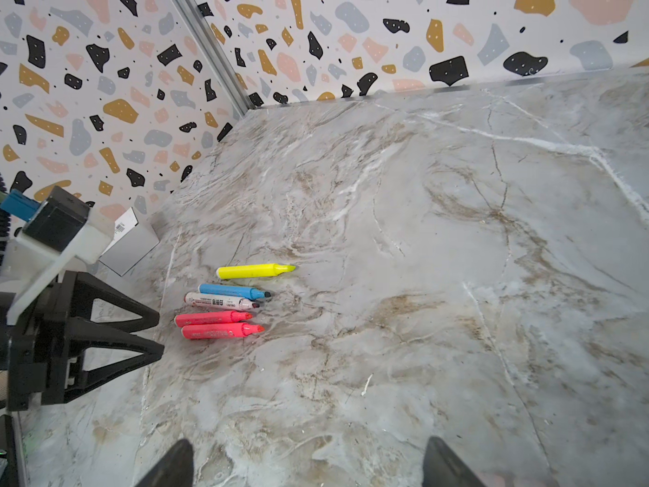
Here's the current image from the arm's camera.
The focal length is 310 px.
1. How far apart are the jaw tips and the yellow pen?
Approximately 298 millimetres.
